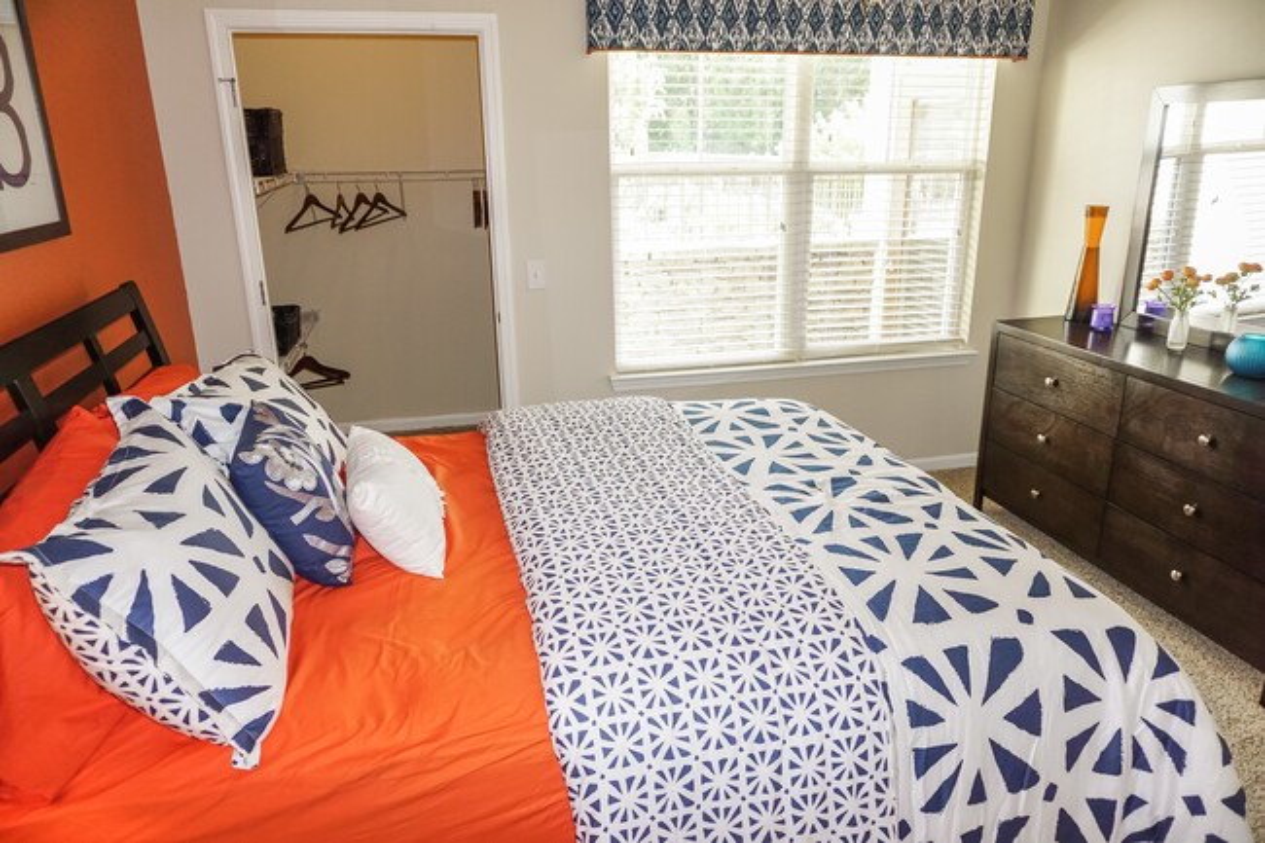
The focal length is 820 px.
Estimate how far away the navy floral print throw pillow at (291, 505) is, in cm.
172.4
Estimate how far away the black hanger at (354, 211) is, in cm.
463.7
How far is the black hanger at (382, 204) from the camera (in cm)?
465.2
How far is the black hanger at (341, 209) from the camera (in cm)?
461.7
